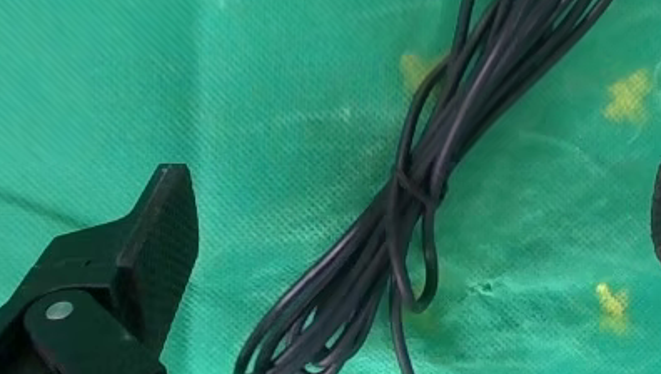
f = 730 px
What depth does the camera see pixel column 571, row 181 at in centimeters?
18.6 cm

I'd like the distance from the camera to pixel column 464, row 214. (in centimeters)
18.5 cm

What's the range from the camera to pixel column 473, row 139 in centimeters?
17.6 cm

